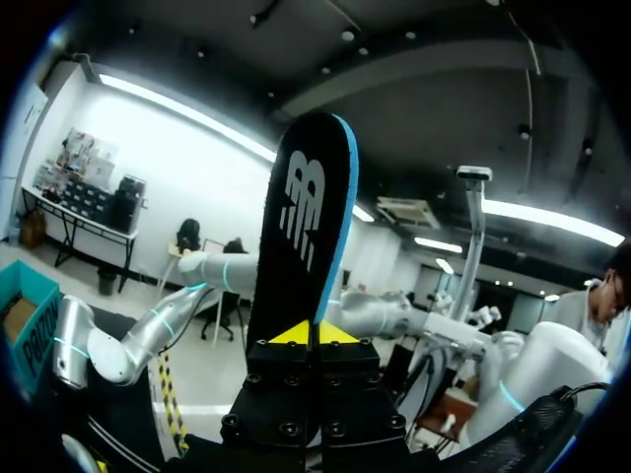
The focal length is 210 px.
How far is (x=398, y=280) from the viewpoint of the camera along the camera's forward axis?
544.1 centimetres

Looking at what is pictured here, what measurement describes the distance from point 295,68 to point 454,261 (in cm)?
570.3

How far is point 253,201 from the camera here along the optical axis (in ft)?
10.607

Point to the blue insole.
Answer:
(307,218)

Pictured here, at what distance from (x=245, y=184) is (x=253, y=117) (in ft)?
3.531

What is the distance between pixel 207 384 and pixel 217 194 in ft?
8.319

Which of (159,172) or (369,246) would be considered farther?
(369,246)

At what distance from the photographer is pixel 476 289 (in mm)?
4679

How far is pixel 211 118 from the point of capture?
210.3 centimetres

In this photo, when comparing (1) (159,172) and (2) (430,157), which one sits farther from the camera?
(2) (430,157)

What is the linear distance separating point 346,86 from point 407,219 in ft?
9.631

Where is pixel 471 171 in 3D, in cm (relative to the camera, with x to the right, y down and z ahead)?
(34.7, -15.8, 35.2)

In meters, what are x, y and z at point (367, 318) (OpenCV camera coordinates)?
(0.117, 0.177, 0.452)

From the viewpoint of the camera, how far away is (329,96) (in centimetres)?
187.4

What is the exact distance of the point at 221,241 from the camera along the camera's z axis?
2.993m

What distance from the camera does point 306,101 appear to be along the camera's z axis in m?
2.098

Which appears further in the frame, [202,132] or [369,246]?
[369,246]

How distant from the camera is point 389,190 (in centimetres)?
396.4
